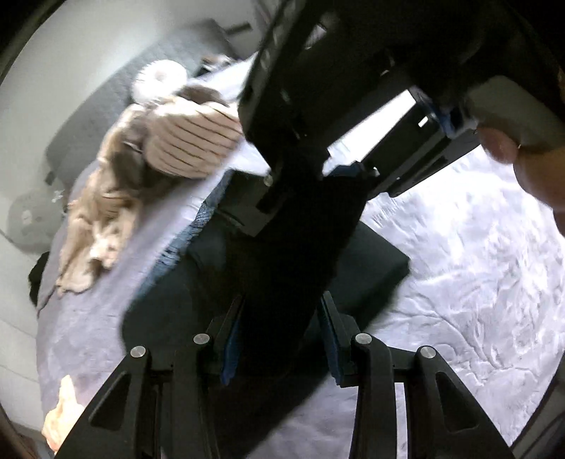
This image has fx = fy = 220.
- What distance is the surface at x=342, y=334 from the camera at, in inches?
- Depth: 3.4 in.
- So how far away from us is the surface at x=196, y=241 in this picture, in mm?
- Around 252 mm.
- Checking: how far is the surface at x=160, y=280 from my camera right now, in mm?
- Maybe 257 mm.
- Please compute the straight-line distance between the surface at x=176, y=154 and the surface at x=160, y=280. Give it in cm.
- I get 22.3 cm.
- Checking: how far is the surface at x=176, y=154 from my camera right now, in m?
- About 0.334 m.
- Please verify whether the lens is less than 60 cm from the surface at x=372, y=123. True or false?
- True.
